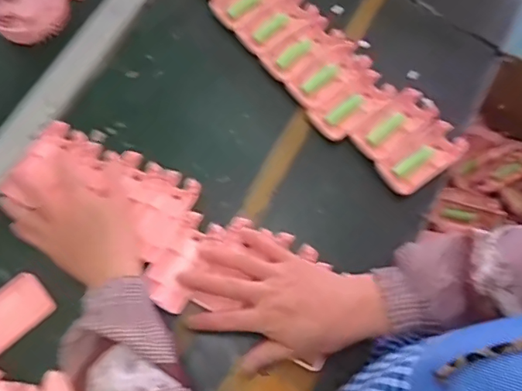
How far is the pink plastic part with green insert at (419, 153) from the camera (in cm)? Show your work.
Endpoints: (389, 187), (460, 136)
Physical span: about 9.3 cm
Span in pixels = sqrt((460 - 389)^2 + (187 - 136)^2) = 87 px
Focal length: about 500 px
Depth = focal length * physical span / span in pixels = 500 * 9.3 / 87 = 53.4 cm
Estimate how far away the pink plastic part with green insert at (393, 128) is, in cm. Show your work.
Endpoints: (360, 151), (426, 98)
Physical span: about 9.2 cm
Span in pixels = sqrt((426 - 360)^2 + (151 - 98)^2) = 85 px
Depth = focal length * physical span / span in pixels = 500 * 9.2 / 85 = 54.1 cm
